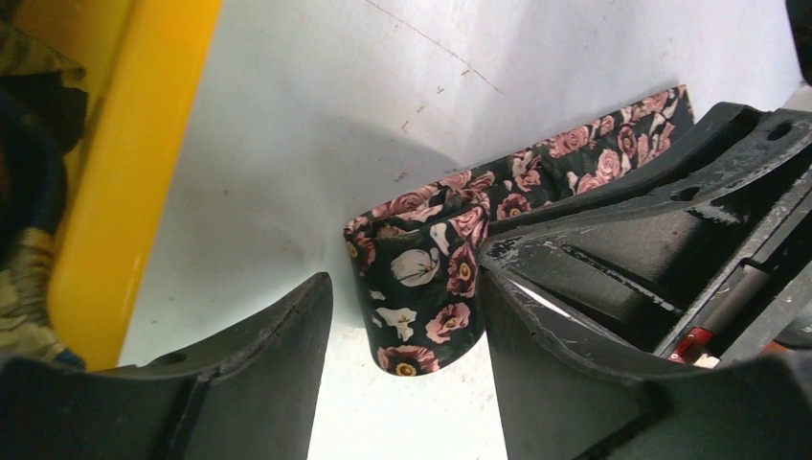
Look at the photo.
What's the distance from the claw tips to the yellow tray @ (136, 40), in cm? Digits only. 10.6
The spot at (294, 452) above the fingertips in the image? no
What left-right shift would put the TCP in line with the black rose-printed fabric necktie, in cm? right by 0.5
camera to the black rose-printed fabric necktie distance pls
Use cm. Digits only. 14.7
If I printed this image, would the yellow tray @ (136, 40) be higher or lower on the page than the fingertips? higher
